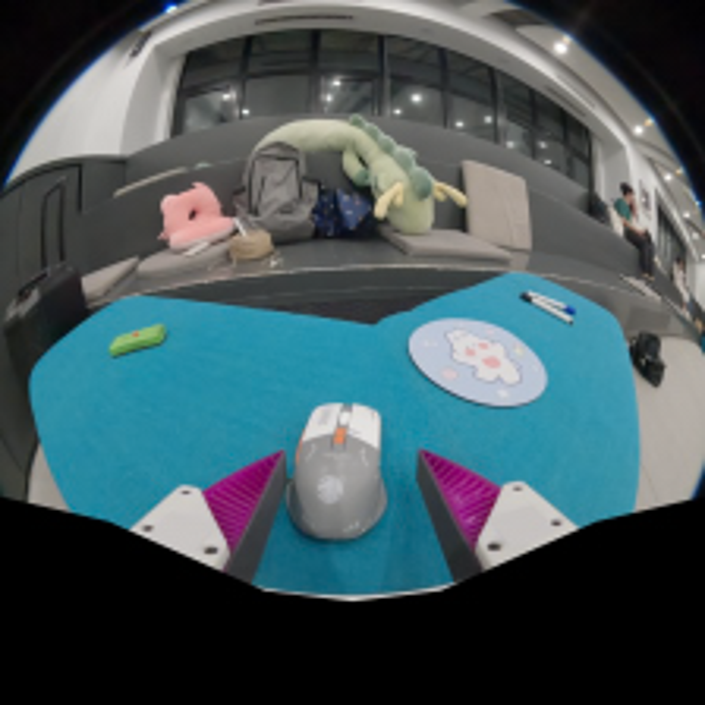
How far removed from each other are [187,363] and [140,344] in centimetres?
12.1

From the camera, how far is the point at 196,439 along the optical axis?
22.2 cm

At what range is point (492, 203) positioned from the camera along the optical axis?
3.819 ft

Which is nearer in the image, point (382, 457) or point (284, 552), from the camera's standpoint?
point (284, 552)

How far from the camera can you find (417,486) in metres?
0.194

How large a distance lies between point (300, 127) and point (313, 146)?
0.151m

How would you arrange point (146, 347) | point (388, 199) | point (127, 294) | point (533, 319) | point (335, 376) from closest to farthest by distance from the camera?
point (335, 376)
point (146, 347)
point (533, 319)
point (127, 294)
point (388, 199)

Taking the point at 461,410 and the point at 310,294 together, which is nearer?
the point at 461,410

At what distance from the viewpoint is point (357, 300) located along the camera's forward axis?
2.501 feet

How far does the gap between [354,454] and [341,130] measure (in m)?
1.262

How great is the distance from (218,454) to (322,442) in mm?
104

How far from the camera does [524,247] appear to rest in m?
1.272

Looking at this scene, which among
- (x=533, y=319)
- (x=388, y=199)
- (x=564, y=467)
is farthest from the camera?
(x=388, y=199)

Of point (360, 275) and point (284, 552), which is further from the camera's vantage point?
point (360, 275)

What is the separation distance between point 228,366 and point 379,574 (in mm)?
288

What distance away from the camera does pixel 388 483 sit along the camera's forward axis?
19.7 cm

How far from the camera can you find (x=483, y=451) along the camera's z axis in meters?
0.217

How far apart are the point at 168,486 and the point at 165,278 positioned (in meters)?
0.760

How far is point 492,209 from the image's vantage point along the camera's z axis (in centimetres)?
117.5

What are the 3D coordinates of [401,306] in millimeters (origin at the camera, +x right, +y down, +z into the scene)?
(142, -131, 794)

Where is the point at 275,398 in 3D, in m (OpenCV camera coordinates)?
(-0.081, 0.049, 0.278)

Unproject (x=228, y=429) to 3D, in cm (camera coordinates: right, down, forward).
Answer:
(-11.9, 7.5, 23.7)

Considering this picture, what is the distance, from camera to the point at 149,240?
962 mm
